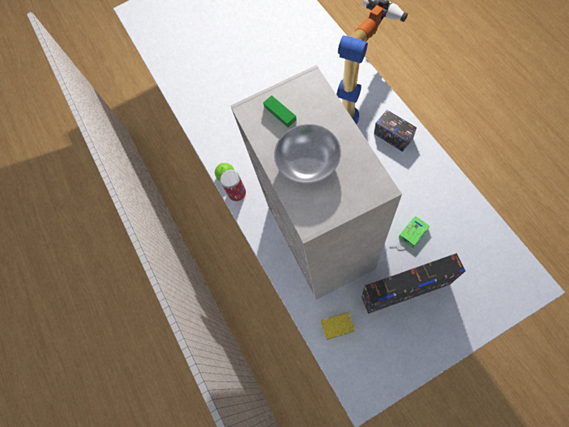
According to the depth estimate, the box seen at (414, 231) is 1.4 meters from the camera.
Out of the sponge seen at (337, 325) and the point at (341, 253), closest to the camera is the point at (341, 253).
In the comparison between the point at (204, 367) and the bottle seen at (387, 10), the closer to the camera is the point at (204, 367).
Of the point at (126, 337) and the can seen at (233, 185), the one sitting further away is the point at (126, 337).
